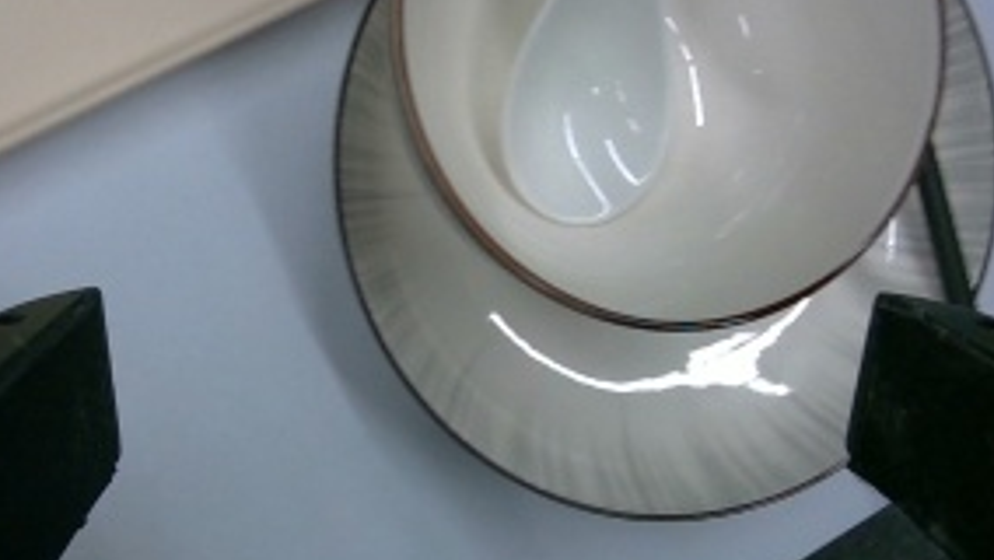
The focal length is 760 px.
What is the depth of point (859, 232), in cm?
15.5
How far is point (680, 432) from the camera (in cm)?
21.4
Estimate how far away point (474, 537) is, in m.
0.221
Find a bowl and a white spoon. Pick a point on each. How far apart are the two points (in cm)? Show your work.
Bowl: at (673, 61), depth ≈ 19.7 cm
White spoon: at (582, 113), depth ≈ 18.6 cm
Difference across the image ≈ 3.0 cm
Depth difference = 19.7 − 18.6 = 1.1 cm
Distance = √(difference across the image² + depth difference²) = √(3.0² + 1.1²) = 3.2 cm
